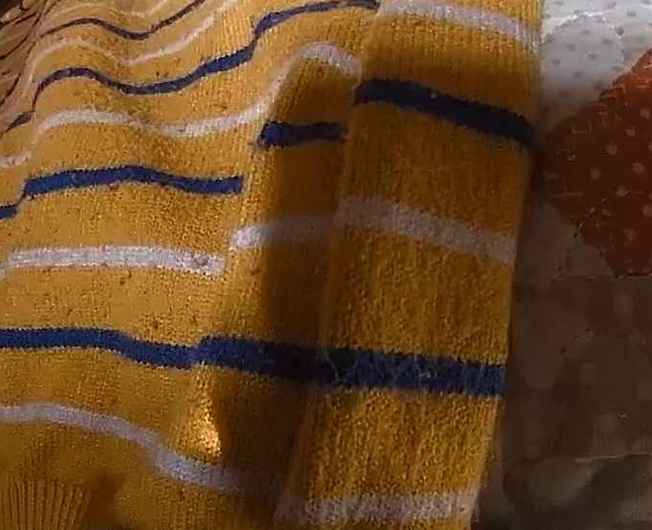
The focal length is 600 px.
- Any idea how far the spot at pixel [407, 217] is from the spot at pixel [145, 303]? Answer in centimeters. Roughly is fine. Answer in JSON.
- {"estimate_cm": 6}
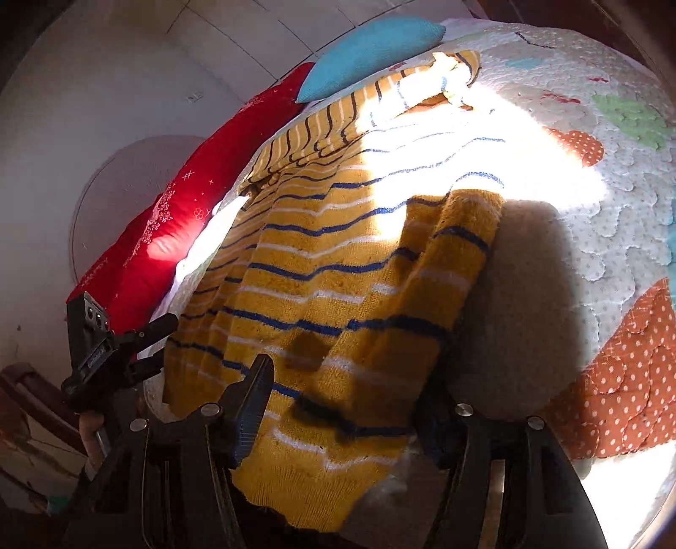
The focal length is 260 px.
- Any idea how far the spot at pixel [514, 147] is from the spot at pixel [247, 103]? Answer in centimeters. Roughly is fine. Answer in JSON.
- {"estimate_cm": 112}
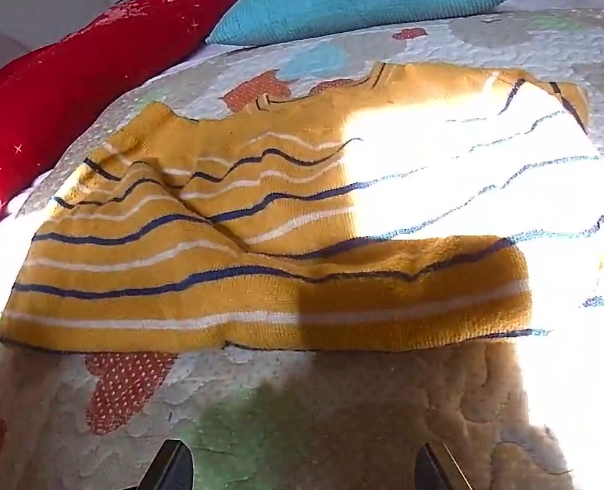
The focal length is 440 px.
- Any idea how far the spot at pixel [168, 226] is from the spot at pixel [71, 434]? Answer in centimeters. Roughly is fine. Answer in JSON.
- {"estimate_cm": 13}
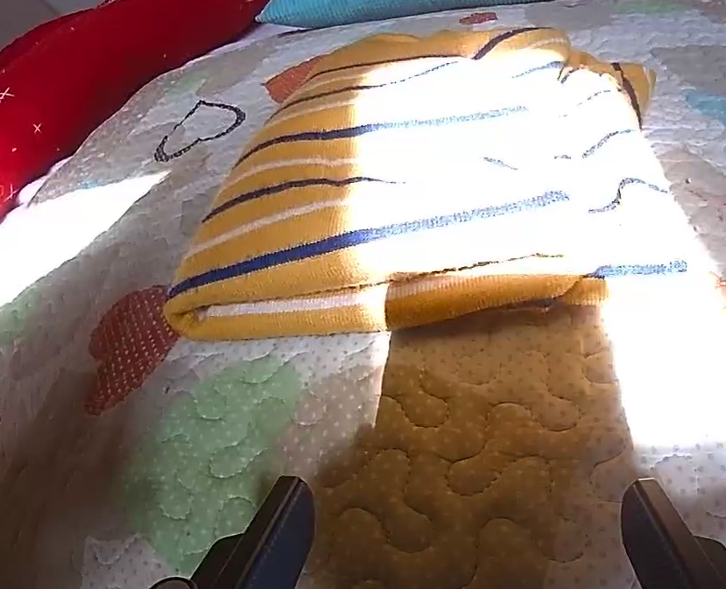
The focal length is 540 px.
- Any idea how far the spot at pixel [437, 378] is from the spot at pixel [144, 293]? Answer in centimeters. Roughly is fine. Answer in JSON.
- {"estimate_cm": 20}
